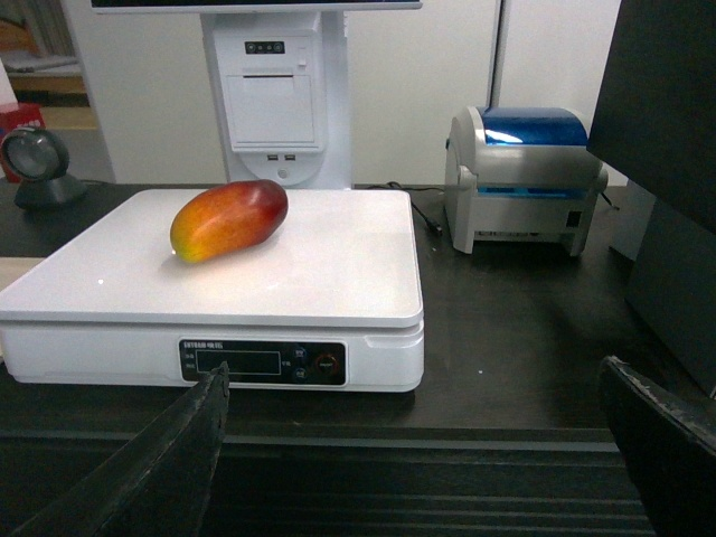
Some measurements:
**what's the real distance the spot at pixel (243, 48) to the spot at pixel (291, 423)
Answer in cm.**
around 43.7 centimeters

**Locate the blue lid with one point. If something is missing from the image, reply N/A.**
(533, 128)

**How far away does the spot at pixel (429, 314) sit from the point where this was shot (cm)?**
around 49.5 centimeters

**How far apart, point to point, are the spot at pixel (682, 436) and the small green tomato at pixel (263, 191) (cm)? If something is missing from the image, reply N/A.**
N/A

